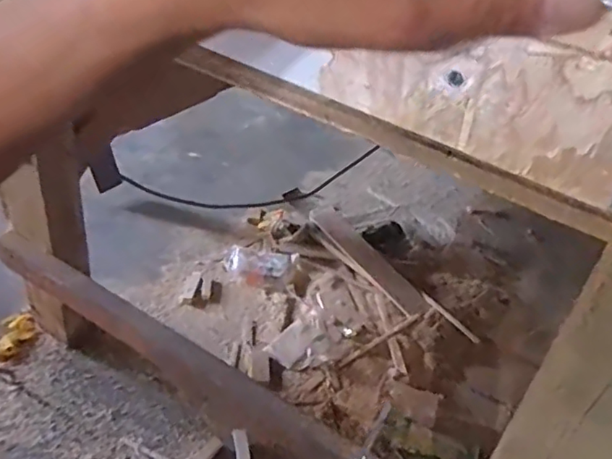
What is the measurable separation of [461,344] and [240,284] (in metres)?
0.514

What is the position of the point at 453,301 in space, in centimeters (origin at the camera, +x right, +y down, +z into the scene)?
(34.9, 17.0, 134.3)

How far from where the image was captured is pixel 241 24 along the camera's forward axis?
20.6cm

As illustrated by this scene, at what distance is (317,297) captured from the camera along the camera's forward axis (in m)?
1.309

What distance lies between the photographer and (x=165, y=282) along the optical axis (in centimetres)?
130.9

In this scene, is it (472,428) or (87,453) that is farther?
(472,428)

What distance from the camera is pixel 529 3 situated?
0.189 metres

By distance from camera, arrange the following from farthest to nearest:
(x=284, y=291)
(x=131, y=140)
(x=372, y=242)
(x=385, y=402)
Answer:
(x=131, y=140)
(x=372, y=242)
(x=284, y=291)
(x=385, y=402)

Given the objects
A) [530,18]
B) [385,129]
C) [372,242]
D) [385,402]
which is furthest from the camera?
[372,242]

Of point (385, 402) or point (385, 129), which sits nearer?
point (385, 129)

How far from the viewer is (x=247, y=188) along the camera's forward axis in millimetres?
1726

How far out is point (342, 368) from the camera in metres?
1.141

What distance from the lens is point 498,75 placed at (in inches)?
8.54

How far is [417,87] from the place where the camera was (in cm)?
23.8

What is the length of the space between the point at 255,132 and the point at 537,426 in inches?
60.89

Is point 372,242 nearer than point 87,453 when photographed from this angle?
No

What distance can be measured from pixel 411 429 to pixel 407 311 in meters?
0.306

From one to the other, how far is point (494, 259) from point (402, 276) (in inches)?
12.65

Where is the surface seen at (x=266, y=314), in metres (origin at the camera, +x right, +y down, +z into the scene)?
(-0.088, 0.189, 1.262)

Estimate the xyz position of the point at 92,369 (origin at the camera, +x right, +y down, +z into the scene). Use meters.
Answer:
(-0.408, 0.268, 1.085)

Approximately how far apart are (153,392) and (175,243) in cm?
44.6

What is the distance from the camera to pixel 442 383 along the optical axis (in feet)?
3.761

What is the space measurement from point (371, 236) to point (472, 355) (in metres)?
0.408
